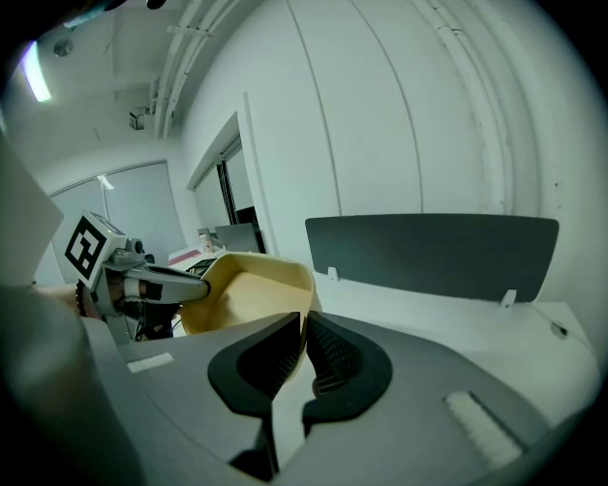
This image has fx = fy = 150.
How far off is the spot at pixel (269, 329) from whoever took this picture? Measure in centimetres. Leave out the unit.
7.8
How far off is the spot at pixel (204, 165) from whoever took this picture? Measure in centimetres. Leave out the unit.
145.4
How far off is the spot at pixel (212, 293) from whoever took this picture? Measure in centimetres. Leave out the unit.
17.6
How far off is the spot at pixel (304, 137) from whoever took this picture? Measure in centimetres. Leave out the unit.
55.8
